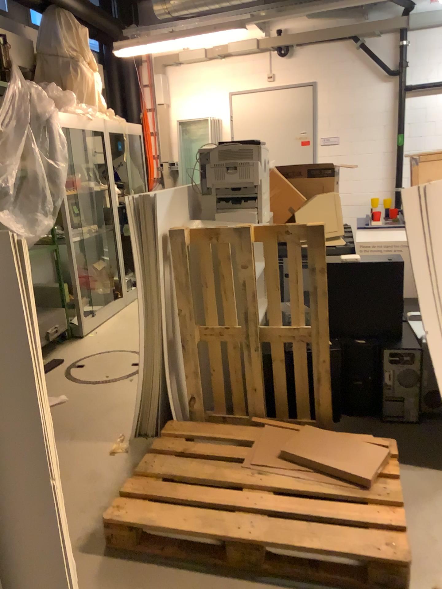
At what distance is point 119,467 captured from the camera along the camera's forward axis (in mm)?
2541

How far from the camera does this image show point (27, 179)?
3.80 meters

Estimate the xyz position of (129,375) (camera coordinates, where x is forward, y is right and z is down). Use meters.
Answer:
(3.65, -0.68, 0.65)

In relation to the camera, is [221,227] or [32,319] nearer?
[32,319]

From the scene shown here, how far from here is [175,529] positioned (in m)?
1.92

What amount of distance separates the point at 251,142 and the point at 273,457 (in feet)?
6.08

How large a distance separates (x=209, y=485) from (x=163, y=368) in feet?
2.67

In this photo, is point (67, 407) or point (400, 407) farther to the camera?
point (67, 407)

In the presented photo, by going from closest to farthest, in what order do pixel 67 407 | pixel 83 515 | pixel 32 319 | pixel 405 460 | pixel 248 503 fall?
pixel 32 319
pixel 248 503
pixel 83 515
pixel 405 460
pixel 67 407

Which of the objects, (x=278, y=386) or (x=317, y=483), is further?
(x=278, y=386)

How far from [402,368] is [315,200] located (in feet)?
5.33

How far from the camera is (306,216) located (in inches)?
151

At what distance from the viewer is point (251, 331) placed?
270 centimetres

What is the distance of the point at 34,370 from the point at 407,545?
5.29ft

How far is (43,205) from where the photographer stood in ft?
13.3

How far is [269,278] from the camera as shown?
252 cm

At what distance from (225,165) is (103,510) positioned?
1968 millimetres

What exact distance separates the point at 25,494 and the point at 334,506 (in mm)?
1249

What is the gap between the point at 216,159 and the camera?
9.66 ft

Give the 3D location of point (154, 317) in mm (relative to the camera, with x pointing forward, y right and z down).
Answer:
(2713, -366, 164)

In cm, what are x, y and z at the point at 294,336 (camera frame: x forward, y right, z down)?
(261, 40, 26)

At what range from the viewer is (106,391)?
3.42 meters

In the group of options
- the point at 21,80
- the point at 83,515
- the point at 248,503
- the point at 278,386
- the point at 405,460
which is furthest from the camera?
the point at 21,80
